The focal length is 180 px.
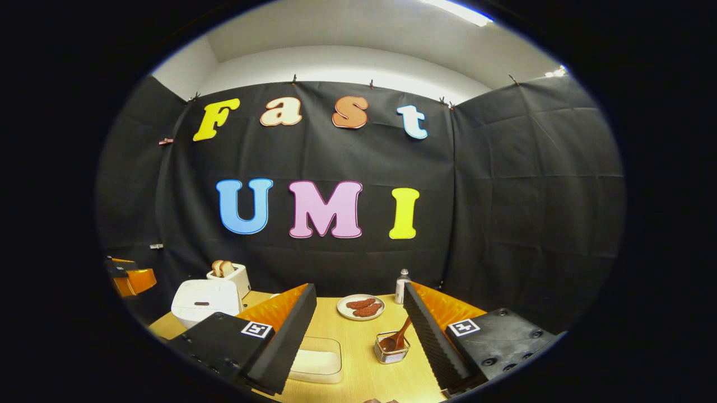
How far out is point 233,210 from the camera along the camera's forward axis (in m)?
0.73

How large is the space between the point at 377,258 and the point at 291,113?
1.02 metres

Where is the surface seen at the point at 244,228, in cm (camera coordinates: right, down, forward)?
(-56.2, 13.1, 74.8)

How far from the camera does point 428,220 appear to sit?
3.262 ft

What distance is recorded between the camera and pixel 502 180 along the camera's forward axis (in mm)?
761

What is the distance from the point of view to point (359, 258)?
89.5 centimetres

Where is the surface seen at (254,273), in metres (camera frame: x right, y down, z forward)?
(-0.549, 0.406, 0.765)

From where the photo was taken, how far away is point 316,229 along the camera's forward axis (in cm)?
86.0

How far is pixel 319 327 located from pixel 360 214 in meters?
0.63

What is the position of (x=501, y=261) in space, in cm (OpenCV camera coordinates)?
(74.2, 33.5, 67.6)

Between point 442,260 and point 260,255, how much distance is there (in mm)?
1043

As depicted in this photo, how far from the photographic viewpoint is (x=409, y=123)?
3.422ft

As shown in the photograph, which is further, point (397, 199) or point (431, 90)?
point (431, 90)

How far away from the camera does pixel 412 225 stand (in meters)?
0.97

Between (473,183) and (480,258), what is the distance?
1.678 feet

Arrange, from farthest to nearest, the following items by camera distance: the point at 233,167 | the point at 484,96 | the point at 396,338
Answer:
the point at 484,96 → the point at 233,167 → the point at 396,338

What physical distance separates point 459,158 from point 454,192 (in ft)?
0.89

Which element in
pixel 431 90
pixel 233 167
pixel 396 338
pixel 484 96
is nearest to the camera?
pixel 396 338

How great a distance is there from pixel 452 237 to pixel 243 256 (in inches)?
47.73

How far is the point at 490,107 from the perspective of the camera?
793 mm

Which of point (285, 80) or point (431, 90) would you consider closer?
point (285, 80)

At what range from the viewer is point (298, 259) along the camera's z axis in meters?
0.83

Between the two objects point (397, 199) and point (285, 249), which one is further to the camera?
point (397, 199)
